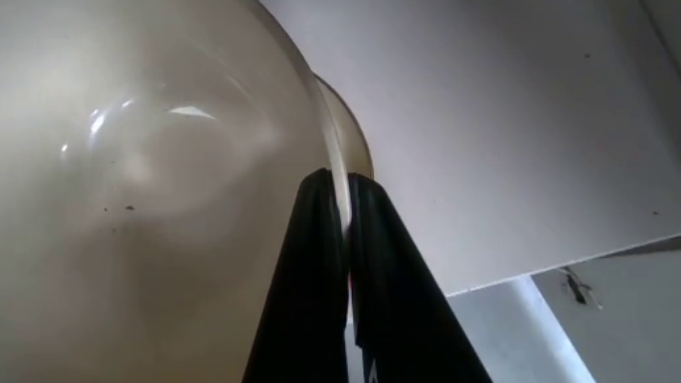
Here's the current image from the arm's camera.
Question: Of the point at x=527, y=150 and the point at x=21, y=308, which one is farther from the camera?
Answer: point at x=527, y=150

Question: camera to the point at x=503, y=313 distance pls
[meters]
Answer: 0.565

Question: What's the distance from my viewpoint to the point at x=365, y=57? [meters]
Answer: 0.243

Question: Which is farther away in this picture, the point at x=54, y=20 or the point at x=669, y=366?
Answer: point at x=669, y=366

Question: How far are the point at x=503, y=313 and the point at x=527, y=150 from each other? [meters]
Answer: 0.413

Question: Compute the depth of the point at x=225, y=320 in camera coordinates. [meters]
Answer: 0.161

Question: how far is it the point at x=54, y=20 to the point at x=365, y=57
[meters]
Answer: 0.154

